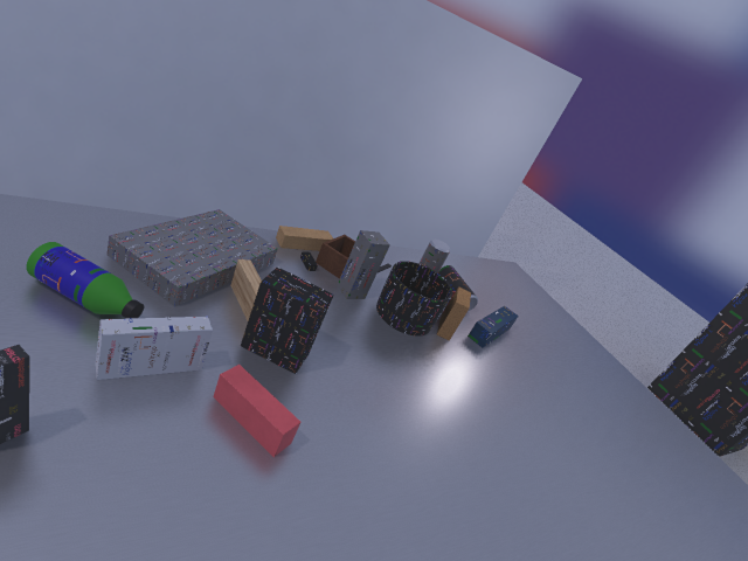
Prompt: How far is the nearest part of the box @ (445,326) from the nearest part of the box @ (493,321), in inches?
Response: Approx. 1.6 inches.

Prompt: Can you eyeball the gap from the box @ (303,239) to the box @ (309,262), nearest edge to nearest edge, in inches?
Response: Approx. 1.3 inches.

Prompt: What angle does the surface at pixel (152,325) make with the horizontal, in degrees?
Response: Approx. 1°.

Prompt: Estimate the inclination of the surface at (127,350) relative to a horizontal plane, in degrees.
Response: Approx. 90°.

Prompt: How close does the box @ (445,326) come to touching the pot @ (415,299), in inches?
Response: Approx. 0.5 inches.

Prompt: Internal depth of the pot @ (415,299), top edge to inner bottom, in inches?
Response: Approx. 3.8 inches.

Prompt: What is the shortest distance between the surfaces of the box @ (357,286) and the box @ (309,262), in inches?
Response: Approx. 2.3 inches.

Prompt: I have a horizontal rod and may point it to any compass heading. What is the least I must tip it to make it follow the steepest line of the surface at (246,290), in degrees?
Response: Approx. 89°.

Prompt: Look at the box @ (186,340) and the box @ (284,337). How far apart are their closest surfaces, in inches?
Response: Approx. 2.8 inches.

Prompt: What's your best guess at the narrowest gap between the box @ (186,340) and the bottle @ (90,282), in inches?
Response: Approx. 2.4 inches.

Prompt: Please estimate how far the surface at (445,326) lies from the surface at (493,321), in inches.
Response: Approx. 5.5 inches.

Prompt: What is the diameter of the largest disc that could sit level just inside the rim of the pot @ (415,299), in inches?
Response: Approx. 5.1 inches.

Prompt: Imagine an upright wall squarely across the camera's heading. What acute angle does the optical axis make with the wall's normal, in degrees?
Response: Approx. 29°.

